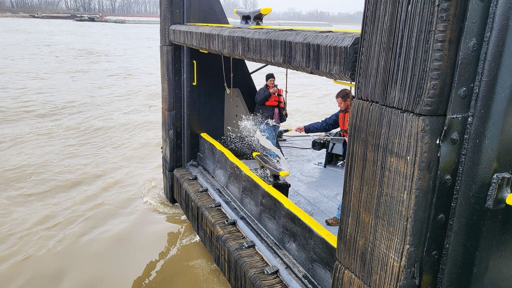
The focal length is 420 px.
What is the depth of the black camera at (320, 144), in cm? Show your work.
Edge pixels: (311, 143), (329, 143)
Physical size ≈ 20.9 cm
Size in the image = 329 - 311 = 18 px
Distance = focal length * physical size / size in the image = 420 * 20.9 / 18 = 487.7 cm
